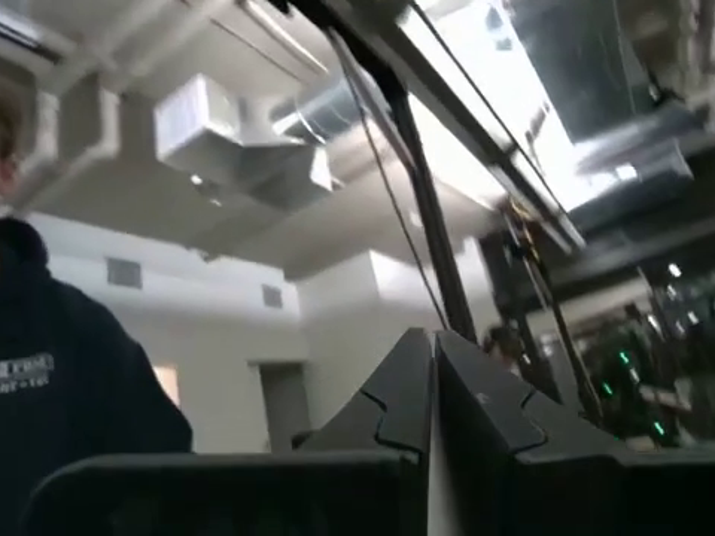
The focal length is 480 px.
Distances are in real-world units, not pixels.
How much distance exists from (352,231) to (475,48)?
2.744m

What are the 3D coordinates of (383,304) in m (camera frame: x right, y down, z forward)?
(0.266, 0.355, 4.757)

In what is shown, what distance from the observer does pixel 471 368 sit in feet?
0.270

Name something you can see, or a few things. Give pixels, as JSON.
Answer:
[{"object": "dark hoodie", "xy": [26, 402]}]

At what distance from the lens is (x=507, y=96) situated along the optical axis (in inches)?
95.71

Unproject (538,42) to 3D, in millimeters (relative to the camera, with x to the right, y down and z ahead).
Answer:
(820, -1021, 2113)

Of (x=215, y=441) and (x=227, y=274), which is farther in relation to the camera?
(x=227, y=274)

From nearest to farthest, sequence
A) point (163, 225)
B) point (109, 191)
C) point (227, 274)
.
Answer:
point (109, 191)
point (163, 225)
point (227, 274)

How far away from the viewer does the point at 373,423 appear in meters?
0.064

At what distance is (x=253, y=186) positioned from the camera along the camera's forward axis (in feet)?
9.898

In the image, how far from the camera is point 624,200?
3.967 meters

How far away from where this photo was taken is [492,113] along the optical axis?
6.955 ft

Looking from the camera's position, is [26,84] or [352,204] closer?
[26,84]

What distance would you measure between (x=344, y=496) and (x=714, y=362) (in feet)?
1.852

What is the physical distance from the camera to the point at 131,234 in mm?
4105

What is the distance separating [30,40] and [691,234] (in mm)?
4676

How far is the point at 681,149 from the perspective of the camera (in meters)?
3.751

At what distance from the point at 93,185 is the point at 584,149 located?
130.71 inches
